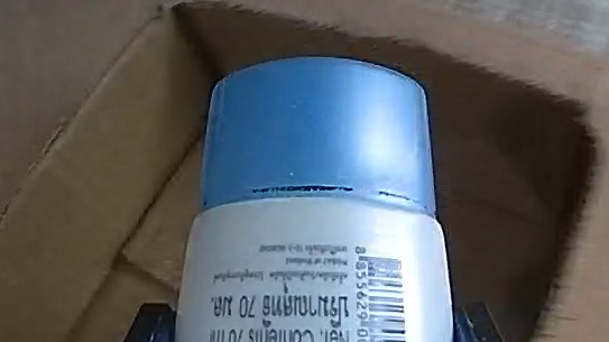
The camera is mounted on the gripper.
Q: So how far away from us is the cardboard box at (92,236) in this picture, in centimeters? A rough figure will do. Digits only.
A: 26
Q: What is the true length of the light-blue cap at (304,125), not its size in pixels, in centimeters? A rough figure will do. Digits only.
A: 4
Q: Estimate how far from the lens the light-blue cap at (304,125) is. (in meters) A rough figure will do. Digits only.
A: 0.11
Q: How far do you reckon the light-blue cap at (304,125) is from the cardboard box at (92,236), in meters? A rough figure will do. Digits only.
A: 0.17
